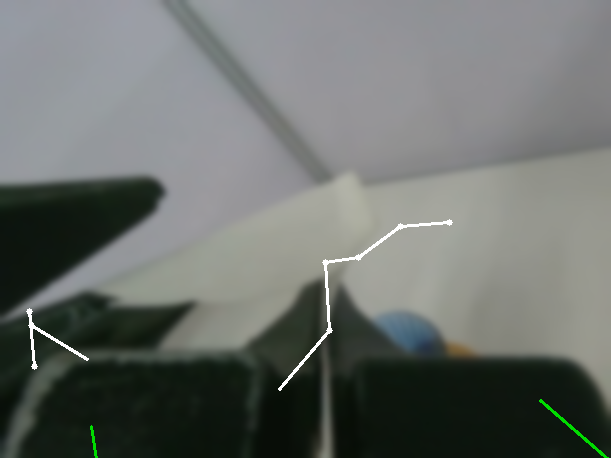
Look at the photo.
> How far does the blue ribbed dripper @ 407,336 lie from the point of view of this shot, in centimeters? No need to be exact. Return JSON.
{"estimate_cm": 33}
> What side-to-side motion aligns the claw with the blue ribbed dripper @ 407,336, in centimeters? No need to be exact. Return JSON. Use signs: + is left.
{"left_cm": -7}
